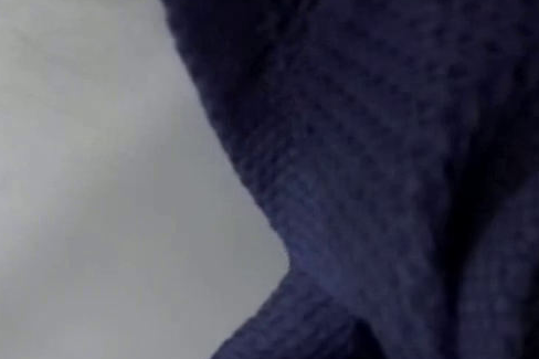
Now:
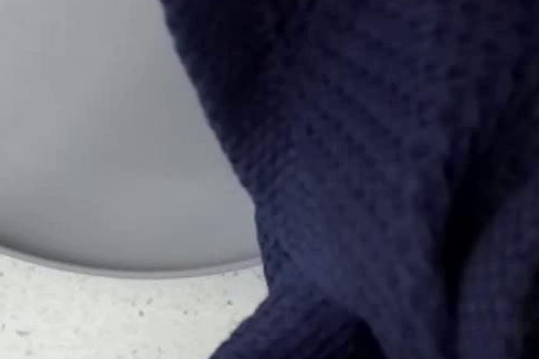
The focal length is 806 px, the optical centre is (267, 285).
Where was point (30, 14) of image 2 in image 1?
[60, 225]
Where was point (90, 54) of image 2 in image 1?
[123, 267]
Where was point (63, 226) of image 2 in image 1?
out of view
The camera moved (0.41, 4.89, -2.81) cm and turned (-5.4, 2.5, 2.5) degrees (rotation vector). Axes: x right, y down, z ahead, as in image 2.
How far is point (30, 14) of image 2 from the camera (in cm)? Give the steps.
Match in image 1: (60, 225)
Lens distortion: small
With the camera's turn undone = (60, 225) rotated by (5.4, -2.5, -2.5) degrees = (15, 157)
Disparity in y = 157 - 14 = 143 px
Pixels from centre = 157 - 285 = -128 px
Depth = (focal length · move down - pixels from centre · move ahead) / disparity = (806 · 4.89 - (-128) · (-2.81)) / 143 = (3941.34 - 359.68) / 143 = 3581.66 / 143 = 25.0 cm
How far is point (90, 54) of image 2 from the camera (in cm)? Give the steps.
Match in image 1: (123, 267)
Lens distortion: small
With the camera's turn undone = (123, 267) rotated by (5.4, -2.5, -2.5) degrees = (83, 197)
Disparity in y = 197 - 54 = 143 px
Pixels from centre = 197 - 285 = -88 px
Depth = (focal length · move down - pixels from centre · move ahead) / disparity = (806 · 4.89 - (-88) · (-2.81)) / 143 = (3941.34 - 247.28) / 143 = 3694.06 / 143 = 25.8 cm
